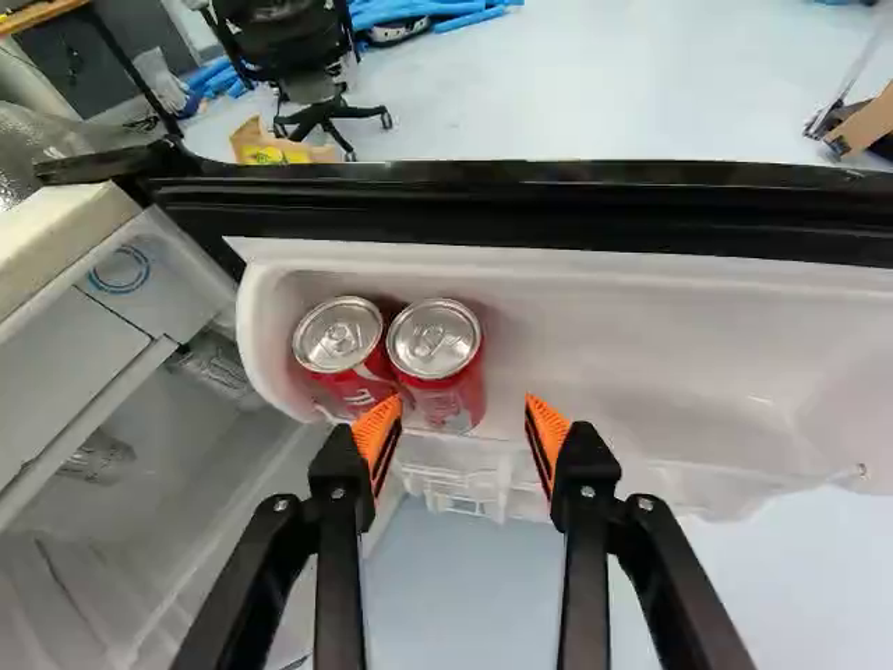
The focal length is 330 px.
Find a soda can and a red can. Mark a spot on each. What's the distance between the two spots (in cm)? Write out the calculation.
Soda can: pixel (339, 338), depth: about 19.6 cm
Red can: pixel (436, 338), depth: about 19.1 cm
Offset in the image plane: about 5.7 cm
Depth offset = 19.6 - 19.1 = 0.5 cm
Total distance = sqrt(offset in the image plane^2 + depth offset^2) = sqrt(5.7^2 + 0.5^2) = 5.7 cm
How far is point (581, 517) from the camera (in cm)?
11.3
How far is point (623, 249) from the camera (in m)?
0.15
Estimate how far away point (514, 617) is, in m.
0.65
